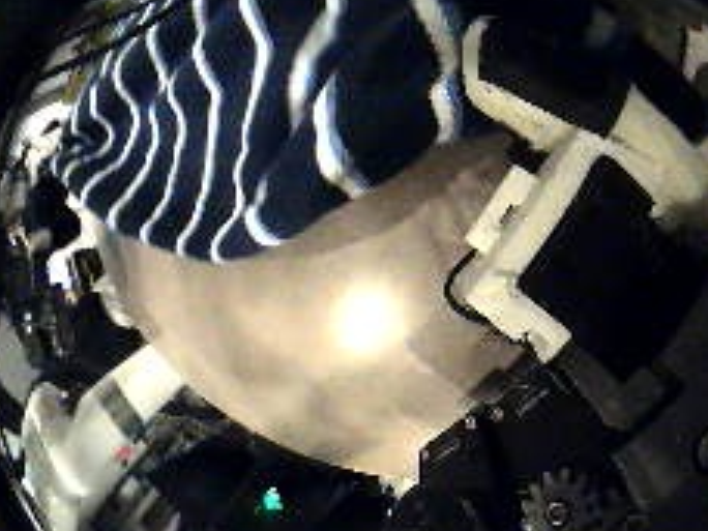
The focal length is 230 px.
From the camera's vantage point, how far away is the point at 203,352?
0.543 ft

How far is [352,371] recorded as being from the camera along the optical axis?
0.348 ft

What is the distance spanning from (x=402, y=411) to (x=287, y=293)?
0.268ft

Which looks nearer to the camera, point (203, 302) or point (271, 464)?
point (203, 302)

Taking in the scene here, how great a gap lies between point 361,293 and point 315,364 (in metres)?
0.05

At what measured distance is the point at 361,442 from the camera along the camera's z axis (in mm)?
127

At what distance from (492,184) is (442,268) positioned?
0.103ft

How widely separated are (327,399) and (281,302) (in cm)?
6.2

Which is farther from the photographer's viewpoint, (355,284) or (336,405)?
(336,405)

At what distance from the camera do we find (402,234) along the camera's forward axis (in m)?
0.08

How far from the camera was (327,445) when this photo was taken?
14.5cm

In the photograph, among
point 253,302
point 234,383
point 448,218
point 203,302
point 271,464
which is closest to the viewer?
point 448,218

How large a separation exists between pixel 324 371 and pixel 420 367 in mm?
51

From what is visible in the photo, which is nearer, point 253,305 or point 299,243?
point 299,243

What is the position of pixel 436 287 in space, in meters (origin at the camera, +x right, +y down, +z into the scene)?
(0.028, 0.007, 0.078)

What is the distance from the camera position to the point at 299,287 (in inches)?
4.00

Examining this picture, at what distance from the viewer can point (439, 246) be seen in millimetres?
73

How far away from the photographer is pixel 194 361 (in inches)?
7.17

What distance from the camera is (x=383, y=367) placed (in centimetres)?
9.8

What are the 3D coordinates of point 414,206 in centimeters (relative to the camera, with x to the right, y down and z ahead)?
(1.9, -1.9, 7.3)

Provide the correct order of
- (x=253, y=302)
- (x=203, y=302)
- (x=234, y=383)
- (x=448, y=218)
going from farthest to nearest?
1. (x=234, y=383)
2. (x=203, y=302)
3. (x=253, y=302)
4. (x=448, y=218)

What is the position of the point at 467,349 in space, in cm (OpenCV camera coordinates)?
(4.3, 3.2, 7.9)

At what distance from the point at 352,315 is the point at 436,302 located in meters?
0.04
